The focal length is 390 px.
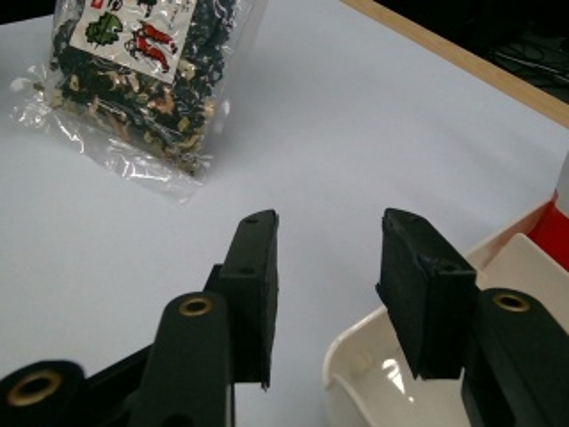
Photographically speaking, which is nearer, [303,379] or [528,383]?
[528,383]

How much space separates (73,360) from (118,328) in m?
0.028

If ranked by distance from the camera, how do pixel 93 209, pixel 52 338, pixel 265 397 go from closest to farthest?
pixel 265 397
pixel 52 338
pixel 93 209

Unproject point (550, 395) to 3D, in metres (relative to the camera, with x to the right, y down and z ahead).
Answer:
(0.035, 0.024, 0.049)

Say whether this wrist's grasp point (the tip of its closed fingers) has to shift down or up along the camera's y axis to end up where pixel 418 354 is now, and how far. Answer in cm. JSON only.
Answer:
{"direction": "down", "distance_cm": 2.0}

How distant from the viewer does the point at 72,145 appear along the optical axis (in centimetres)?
34.3

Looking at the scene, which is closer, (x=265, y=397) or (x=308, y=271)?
(x=265, y=397)

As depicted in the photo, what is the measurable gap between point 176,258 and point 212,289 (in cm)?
20.4

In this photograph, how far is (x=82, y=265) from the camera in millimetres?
268

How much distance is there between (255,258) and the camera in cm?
7.9

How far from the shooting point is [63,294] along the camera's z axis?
10.05 inches

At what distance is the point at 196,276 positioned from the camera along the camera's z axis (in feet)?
0.862

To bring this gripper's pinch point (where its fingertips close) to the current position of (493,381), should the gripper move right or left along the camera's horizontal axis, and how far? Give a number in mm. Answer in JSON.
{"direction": "right", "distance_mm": 24}

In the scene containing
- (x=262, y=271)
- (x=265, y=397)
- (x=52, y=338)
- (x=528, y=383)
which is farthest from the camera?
(x=52, y=338)

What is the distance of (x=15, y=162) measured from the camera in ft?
1.083

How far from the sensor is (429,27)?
1.581 meters

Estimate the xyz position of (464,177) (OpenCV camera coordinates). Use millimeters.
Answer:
(153, -31, 321)

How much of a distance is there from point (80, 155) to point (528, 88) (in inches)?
18.99

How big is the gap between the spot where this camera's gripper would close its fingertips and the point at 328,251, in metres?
0.164

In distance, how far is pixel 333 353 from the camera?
176 mm

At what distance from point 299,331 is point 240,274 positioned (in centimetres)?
17.6

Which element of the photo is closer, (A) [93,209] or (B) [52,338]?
(B) [52,338]

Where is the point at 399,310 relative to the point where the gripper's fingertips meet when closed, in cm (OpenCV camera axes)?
(1.4, 1.4, -2.3)

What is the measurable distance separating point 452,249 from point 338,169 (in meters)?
0.251

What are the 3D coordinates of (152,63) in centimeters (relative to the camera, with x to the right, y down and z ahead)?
(-10.8, -12.3, 32.0)

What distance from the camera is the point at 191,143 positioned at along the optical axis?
321 millimetres

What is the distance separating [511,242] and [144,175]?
271 mm
